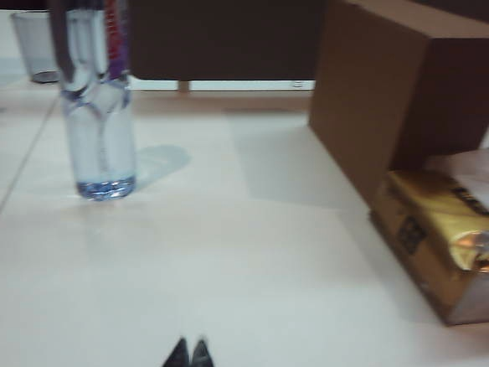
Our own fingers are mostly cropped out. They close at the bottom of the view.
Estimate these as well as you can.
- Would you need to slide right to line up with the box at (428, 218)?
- yes
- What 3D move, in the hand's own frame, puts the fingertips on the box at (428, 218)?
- 6.6 inches to the right / 3.2 inches down / 7.9 inches forward
